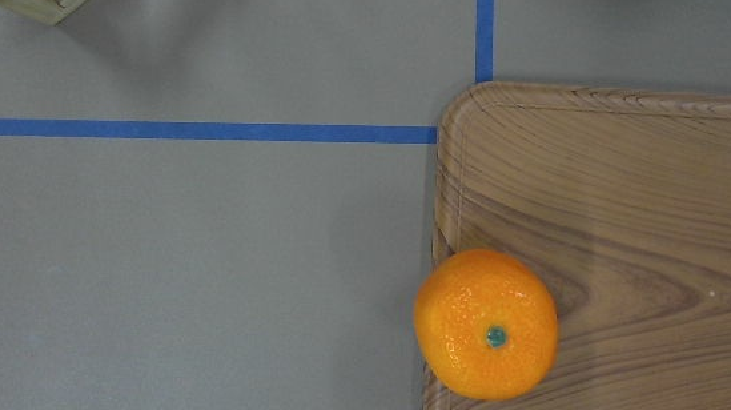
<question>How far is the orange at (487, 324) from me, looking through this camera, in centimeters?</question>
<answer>28.7</answer>
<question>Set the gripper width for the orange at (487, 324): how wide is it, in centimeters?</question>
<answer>6.7</answer>
